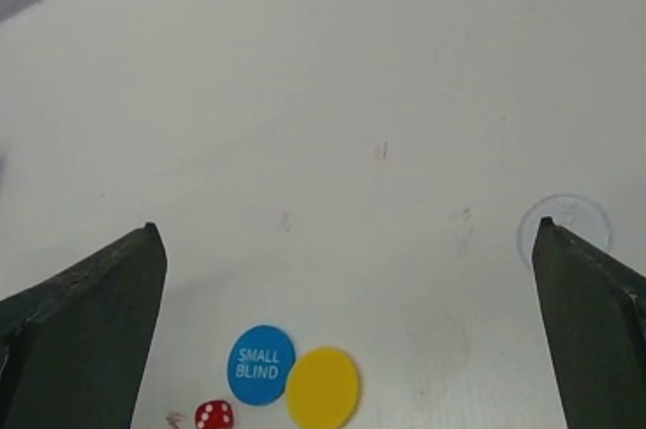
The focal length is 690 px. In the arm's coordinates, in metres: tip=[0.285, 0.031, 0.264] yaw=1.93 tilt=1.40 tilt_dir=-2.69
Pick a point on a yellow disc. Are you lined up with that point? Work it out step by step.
Yellow disc: at (323, 389)
Going straight down, the gripper lands at: (597, 406)
Offset right in the image ≈ -0.157 m
Offset up in the image ≈ 0.022 m
Image right, in the arm's axes = (cos(yaw), sin(yaw)) = (cos(1.93), sin(1.93)) = (-0.352, 0.936)
Image up, in the arm's axes = (-sin(yaw), cos(yaw)) = (-0.936, -0.352)
Move = offset right × image right + offset up × image up = -0.157 × (-0.352, 0.936) + 0.022 × (-0.936, -0.352) = (0.035, -0.155) m
New position = tip + move = (0.285, 0.031) + (0.035, -0.155) = (0.320, -0.124) m
Length of the move = √(0.035² + (-0.155)²) = 0.159 m
Lined up (within 0.02 m)? 0.159 ≥ 0.02, so no
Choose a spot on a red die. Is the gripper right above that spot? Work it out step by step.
Red die: at (213, 415)
Going straight down, the gripper lands at: (597, 406)
Offset right in the image ≈ -0.235 m
Offset up in the image ≈ 0.011 m
Image right, in the arm's axes = (cos(yaw), sin(yaw)) = (cos(1.93), sin(1.93)) = (-0.352, 0.936)
Image up, in the arm's axes = (-sin(yaw), cos(yaw)) = (-0.936, -0.352)
Move = offset right × image right + offset up × image up = -0.235 × (-0.352, 0.936) + 0.011 × (-0.936, -0.352) = (0.072, -0.224) m
New position = tip + move = (0.285, 0.031) + (0.072, -0.224) = (0.357, -0.193) m
Length of the move = √(0.072² + (-0.224)²) = 0.235 m
Lined up (within 0.02 m)? 0.235 ≥ 0.02, so no
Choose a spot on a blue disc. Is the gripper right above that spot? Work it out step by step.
Blue disc: at (259, 363)
Going straight down, the gripper lands at: (597, 406)
Offset right in the image ≈ -0.203 m
Offset up in the image ≈ 0.042 m
Image right, in the arm's axes = (cos(yaw), sin(yaw)) = (cos(1.93), sin(1.93)) = (-0.352, 0.936)
Image up, in the arm's axes = (-sin(yaw), cos(yaw)) = (-0.936, -0.352)
Move = offset right × image right + offset up × image up = -0.203 × (-0.352, 0.936) + 0.042 × (-0.936, -0.352) = (0.032, -0.205) m
New position = tip + move = (0.285, 0.031) + (0.032, -0.205) = (0.317, -0.174) m
Length of the move = √(0.032² + (-0.205)²) = 0.207 m
Lined up (within 0.02 m)? 0.207 ≥ 0.02, so no
